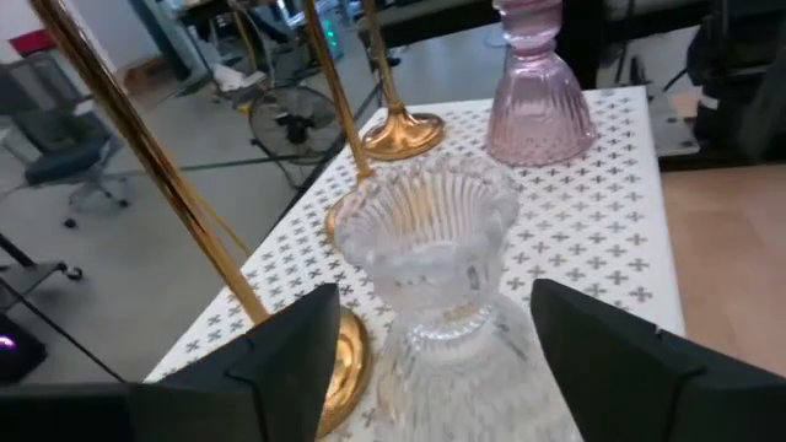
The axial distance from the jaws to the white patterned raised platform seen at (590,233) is 7 cm.
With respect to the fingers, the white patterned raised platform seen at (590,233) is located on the right.
